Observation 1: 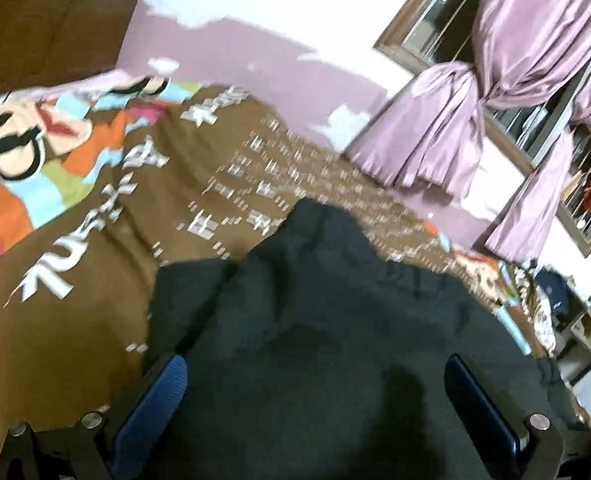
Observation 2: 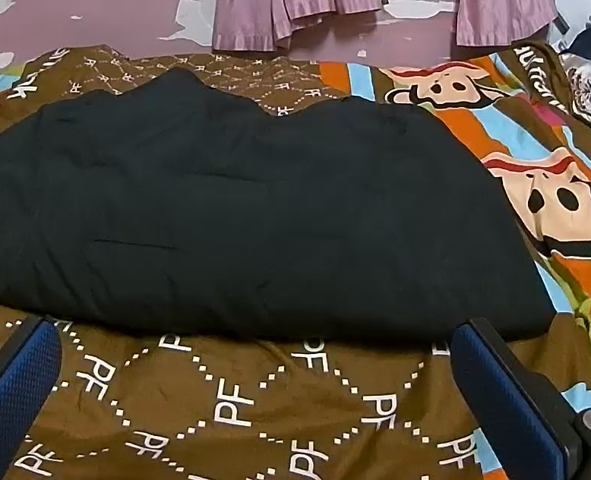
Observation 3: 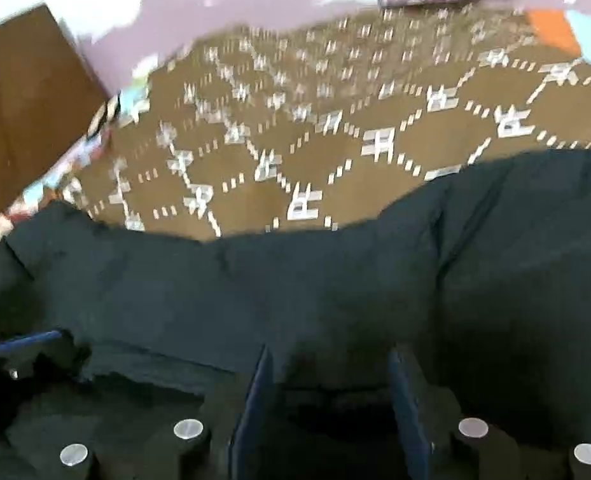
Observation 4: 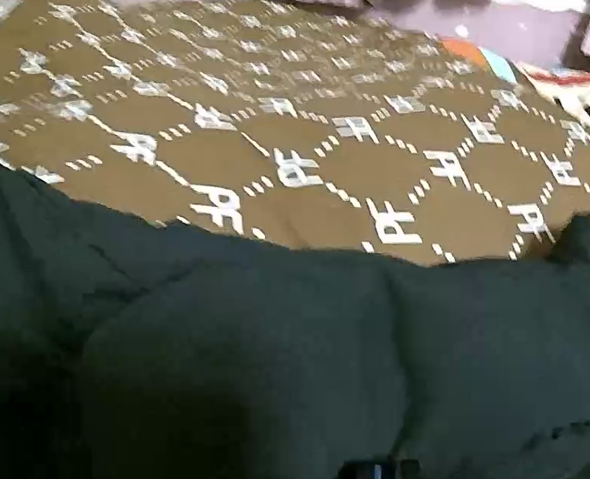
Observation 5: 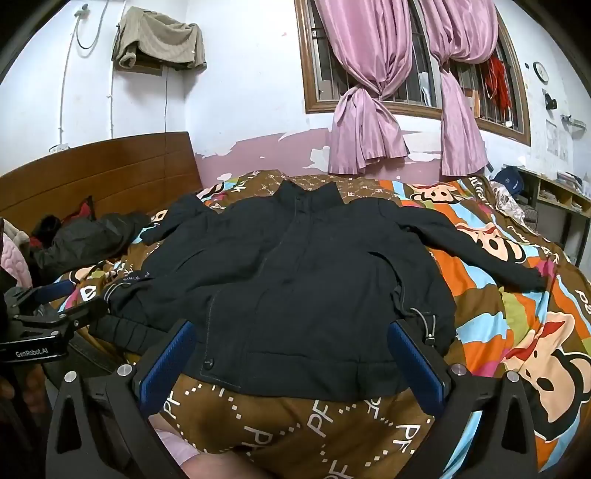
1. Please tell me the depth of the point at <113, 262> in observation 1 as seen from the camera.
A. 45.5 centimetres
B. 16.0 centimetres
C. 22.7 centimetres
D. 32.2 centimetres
C. 22.7 centimetres
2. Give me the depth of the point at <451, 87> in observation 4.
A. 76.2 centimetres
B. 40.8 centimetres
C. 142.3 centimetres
B. 40.8 centimetres
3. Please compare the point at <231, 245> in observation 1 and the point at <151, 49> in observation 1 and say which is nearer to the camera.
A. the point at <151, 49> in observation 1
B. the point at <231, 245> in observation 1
B. the point at <231, 245> in observation 1
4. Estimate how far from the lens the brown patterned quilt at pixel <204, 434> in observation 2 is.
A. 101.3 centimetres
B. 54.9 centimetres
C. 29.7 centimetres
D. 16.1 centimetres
C. 29.7 centimetres
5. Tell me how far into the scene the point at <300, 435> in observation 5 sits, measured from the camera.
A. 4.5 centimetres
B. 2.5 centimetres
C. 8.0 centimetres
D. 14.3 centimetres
D. 14.3 centimetres
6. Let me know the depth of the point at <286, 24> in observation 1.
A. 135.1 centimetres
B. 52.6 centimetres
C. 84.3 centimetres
C. 84.3 centimetres
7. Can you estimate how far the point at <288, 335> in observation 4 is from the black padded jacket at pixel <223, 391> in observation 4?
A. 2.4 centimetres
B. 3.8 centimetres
A. 2.4 centimetres
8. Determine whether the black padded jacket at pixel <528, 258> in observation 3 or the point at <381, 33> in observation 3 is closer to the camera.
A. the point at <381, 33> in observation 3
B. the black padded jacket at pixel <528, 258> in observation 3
B. the black padded jacket at pixel <528, 258> in observation 3
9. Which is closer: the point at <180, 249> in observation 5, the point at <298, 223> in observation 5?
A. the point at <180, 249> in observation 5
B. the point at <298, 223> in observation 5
A. the point at <180, 249> in observation 5
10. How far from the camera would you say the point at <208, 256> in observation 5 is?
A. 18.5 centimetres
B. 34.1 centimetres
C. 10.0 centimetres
B. 34.1 centimetres
